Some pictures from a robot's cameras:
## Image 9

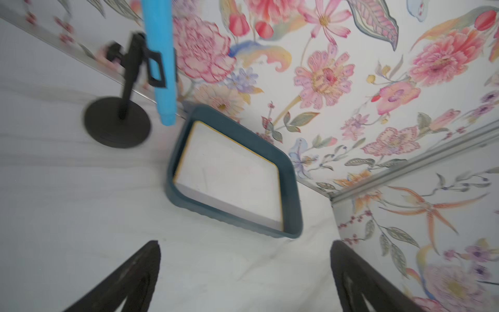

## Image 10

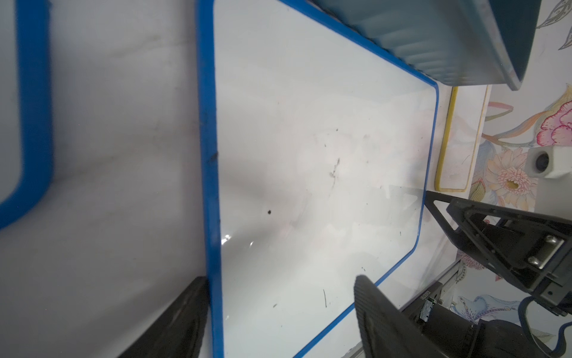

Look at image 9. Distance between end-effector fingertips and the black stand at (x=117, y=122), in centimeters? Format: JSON {"answer_cm": 37.7}
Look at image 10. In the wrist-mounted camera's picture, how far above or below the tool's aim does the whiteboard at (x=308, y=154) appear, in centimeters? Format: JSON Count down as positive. {"down_cm": -3.9}
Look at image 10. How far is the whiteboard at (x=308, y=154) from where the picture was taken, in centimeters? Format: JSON {"answer_cm": 13.3}
